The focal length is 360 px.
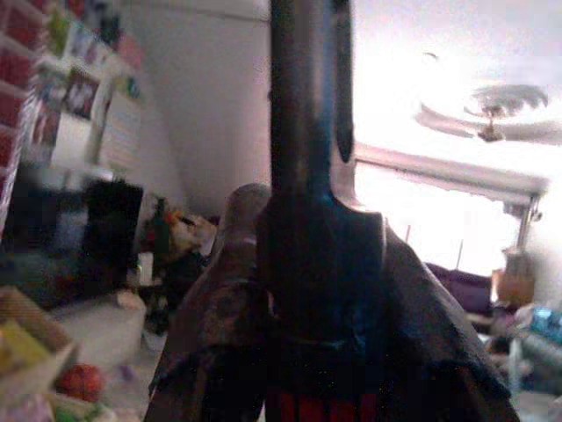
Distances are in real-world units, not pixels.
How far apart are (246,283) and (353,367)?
23 mm

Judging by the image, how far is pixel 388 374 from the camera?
6.0 centimetres

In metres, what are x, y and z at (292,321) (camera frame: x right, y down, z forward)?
(0.001, 0.019, 0.060)

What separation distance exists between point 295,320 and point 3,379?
3.549ft

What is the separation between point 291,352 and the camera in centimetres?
6.1

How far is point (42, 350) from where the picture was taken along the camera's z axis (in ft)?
3.062

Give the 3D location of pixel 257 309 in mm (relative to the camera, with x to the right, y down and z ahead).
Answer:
(-5, 17, 62)

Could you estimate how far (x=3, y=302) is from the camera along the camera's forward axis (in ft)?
3.236

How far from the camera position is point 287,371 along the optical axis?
6.1 centimetres

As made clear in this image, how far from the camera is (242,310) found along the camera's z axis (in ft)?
0.202

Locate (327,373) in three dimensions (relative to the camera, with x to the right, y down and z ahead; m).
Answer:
(0.007, 0.028, 0.060)

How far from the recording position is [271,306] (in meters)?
0.062

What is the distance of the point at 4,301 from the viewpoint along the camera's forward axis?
991mm

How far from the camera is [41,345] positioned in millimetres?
942
